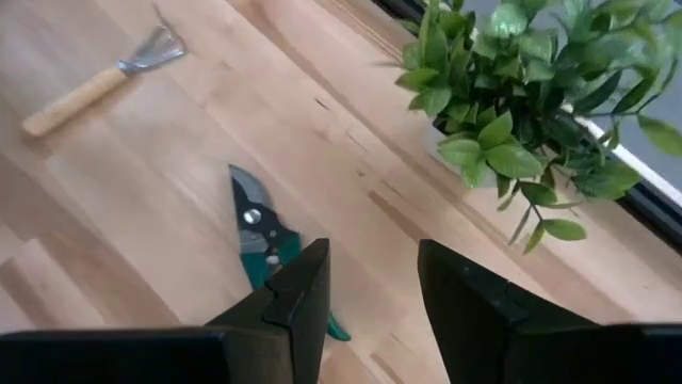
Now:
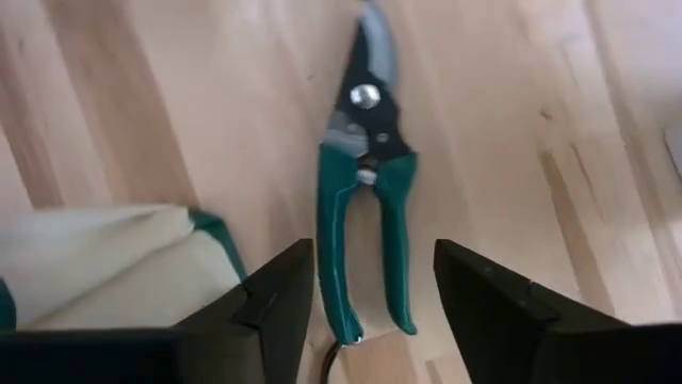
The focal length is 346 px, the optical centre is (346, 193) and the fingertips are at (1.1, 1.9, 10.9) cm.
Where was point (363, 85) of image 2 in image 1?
[249, 210]
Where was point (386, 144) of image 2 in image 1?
[277, 236]
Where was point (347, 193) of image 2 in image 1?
[265, 273]
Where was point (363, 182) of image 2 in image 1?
[272, 263]
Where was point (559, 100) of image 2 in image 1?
[363, 162]
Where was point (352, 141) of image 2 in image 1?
[257, 244]
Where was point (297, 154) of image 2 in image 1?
[229, 263]
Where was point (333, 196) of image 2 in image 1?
[258, 280]
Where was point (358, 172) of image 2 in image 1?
[267, 258]
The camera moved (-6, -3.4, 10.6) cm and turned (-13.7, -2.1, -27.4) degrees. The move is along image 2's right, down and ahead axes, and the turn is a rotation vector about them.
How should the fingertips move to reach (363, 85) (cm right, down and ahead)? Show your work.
In image 1: (249, 210)
Lens distortion: small
Without the rotation = (249, 210) rotated by (13.7, 2.1, 27.4) degrees = (282, 85)
Disparity in x = 282 - 363 = -81 px
Pixels from centre = 282 - 346 = -64 px
Depth = (focal length × move right - pixels from centre × move ahead) / disparity = (346 × (-6) - (-64) × 10.6) / (-81) = (-2076 - (-678.4)) / (-81) = -1397.6 / (-81) = 17.3 cm
Right of the camera = (x - centre x) × depth / focal length = (363 - 346) × 17.3 / 346 = 0.9 cm
Down from the camera = (y - centre y) × depth / focal length = (85 - 193) × 17.3 / 346 = -5.4 cm
Offset = (right, down, depth) - fingertips = (0.9, -5.4, 17.3) - (1.1, 1.9, 10.9) = (-0.2, -7.3, 6.4) cm
Would closing now pinch that exact spot? no
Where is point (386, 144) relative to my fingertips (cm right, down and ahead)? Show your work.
In image 1: (277, 236)
Lens distortion: small
Without the rotation = (277, 236) rotated by (13.7, 2.1, 27.4) degrees = (297, 122)
Disparity in x = 297 - 386 = -89 px
Pixels from centre = 297 - 346 = -49 px
Depth = (focal length × move right - pixels from centre × move ahead) / disparity = (346 × (-6) - (-49) × 10.6) / (-89) = (-2076 - (-519.4)) / (-89) = -1556.6 / (-89) = 17.5 cm
Right of the camera = (x - centre x) × depth / focal length = (386 - 346) × 17.5 / 346 = 2.0 cm
Down from the camera = (y - centre y) × depth / focal length = (144 - 193) × 17.5 / 346 = -2.5 cm
Offset = (right, down, depth) - fingertips = (2.0, -2.5, 17.5) - (1.1, 1.9, 10.9) = (0.9, -4.4, 6.6) cm
Would closing now pinch that exact spot? no
